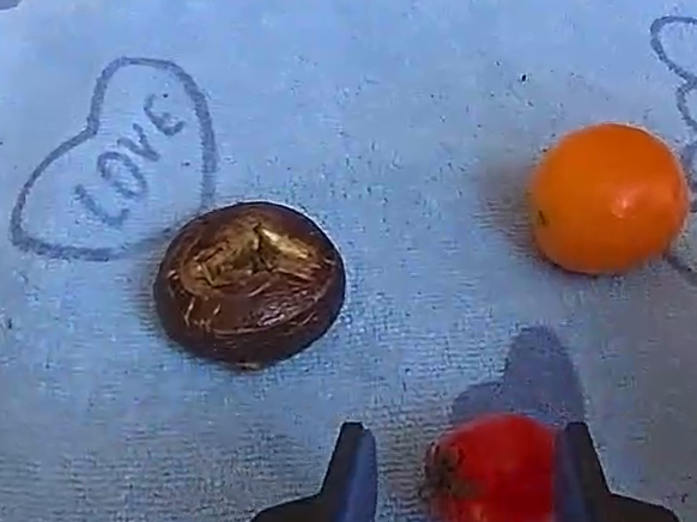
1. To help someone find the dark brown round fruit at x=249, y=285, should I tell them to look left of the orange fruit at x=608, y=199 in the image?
yes
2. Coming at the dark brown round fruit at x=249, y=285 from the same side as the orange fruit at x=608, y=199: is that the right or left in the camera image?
right
